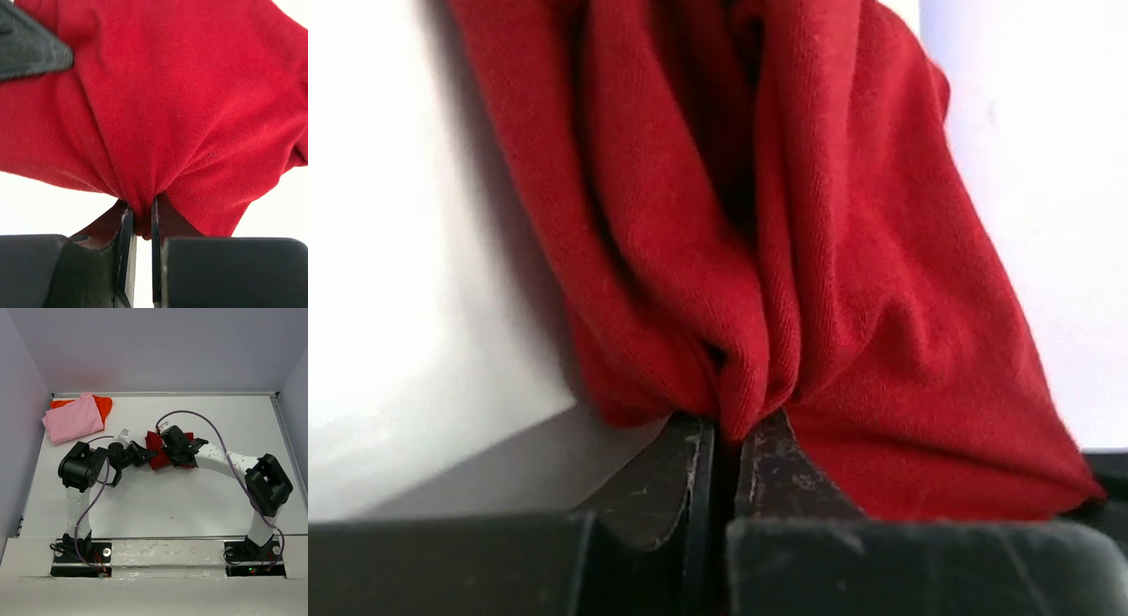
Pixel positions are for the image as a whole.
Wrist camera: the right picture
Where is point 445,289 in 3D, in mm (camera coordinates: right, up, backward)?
(-42, 3, -103)

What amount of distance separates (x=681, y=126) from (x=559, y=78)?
2.2 centimetres

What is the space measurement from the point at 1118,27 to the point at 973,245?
623 millimetres

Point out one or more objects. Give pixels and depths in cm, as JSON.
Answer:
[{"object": "cloth", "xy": [727, 429], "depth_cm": 11.7}, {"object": "crimson t-shirt", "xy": [776, 207], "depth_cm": 12.3}]

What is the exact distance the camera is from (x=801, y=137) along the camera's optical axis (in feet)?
0.394

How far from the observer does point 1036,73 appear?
657 millimetres

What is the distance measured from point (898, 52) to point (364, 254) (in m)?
0.126

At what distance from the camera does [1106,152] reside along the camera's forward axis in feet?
2.096

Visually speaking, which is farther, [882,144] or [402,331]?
[882,144]

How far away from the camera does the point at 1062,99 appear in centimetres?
64.9

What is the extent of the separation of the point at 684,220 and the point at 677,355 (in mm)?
25

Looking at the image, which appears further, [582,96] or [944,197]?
[944,197]

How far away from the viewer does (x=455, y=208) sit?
105 millimetres

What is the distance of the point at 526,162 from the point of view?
0.111 meters

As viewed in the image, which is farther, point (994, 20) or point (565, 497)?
point (994, 20)

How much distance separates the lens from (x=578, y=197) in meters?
0.115

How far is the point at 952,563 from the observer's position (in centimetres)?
3.2

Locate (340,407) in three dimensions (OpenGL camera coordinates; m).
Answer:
(-0.049, -0.013, -0.087)
